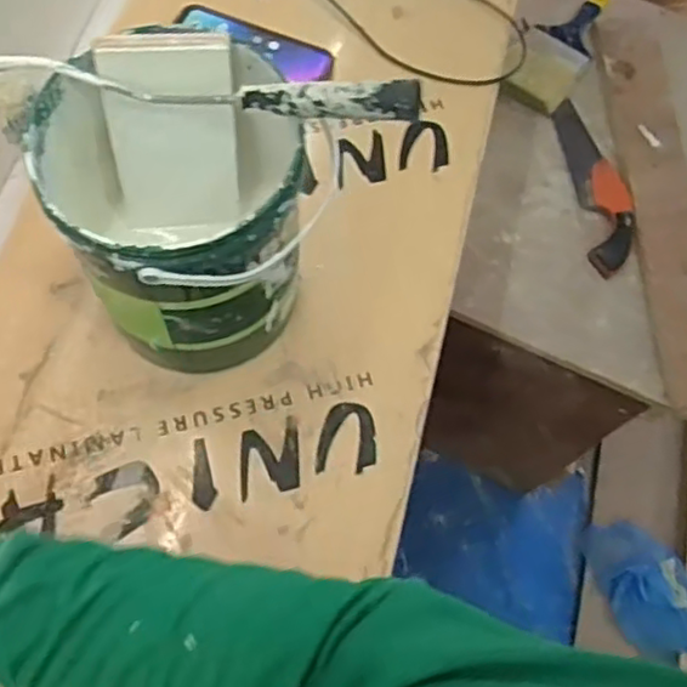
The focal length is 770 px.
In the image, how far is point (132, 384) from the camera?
636mm

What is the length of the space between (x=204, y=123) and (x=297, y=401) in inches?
9.32

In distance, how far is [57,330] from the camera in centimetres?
65.1

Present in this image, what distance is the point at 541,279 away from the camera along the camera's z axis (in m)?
0.98

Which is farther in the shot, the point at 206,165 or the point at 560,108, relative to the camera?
the point at 560,108

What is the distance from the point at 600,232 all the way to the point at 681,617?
0.74 m

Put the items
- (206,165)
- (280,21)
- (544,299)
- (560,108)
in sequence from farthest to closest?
(560,108), (544,299), (280,21), (206,165)

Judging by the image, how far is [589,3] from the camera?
1.15 m

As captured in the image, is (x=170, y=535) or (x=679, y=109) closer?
(x=170, y=535)

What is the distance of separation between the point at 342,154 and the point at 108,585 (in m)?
0.49

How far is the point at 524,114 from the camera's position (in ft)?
3.52

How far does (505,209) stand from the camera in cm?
101.7

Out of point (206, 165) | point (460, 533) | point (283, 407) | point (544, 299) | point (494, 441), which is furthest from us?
point (460, 533)

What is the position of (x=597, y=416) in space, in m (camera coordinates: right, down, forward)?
(0.346, 0.099, 1.056)

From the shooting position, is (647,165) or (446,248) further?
(647,165)

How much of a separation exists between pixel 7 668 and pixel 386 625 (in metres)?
0.17

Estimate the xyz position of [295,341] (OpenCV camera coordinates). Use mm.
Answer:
(-41, -2, 658)

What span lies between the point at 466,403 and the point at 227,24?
725 mm

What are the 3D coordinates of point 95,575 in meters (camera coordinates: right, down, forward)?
(-0.114, 0.107, 0.356)

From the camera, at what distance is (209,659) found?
1.131 feet

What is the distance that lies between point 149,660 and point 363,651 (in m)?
0.10

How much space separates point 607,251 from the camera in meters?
0.98

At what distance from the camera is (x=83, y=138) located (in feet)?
1.81
